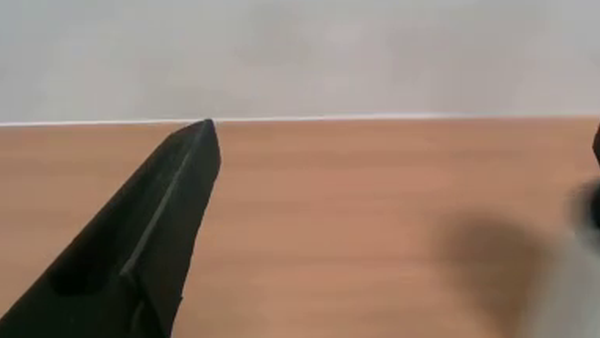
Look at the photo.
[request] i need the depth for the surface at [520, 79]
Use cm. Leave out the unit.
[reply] 84
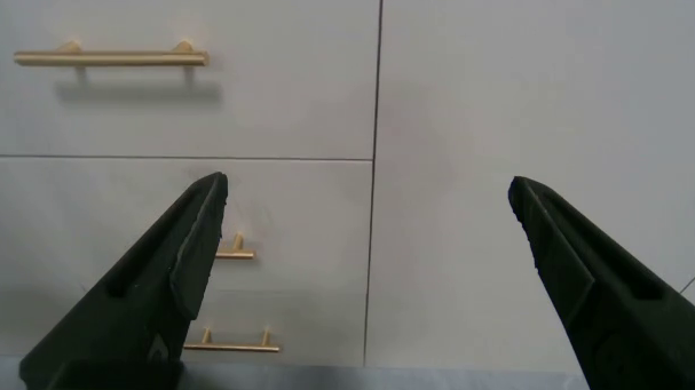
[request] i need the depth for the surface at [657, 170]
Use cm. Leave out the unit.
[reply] 37
